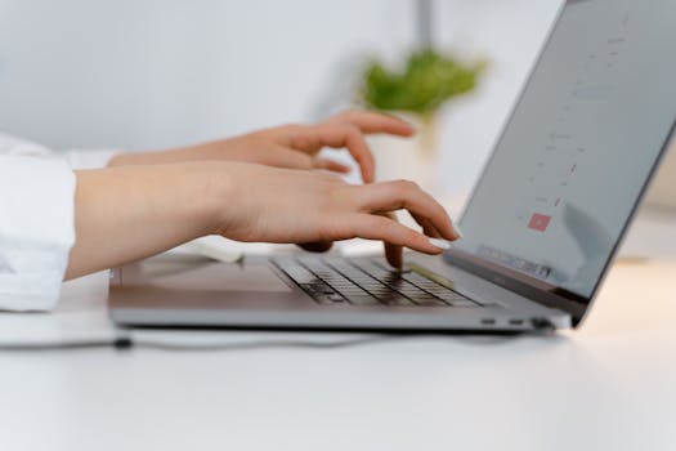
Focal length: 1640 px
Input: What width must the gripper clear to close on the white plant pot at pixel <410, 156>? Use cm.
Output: 8.8 centimetres.
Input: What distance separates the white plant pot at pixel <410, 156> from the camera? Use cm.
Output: 184.7 centimetres.
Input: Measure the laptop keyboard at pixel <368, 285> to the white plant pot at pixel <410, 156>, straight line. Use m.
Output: 0.885 metres.
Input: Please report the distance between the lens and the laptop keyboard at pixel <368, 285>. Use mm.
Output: 972 millimetres.
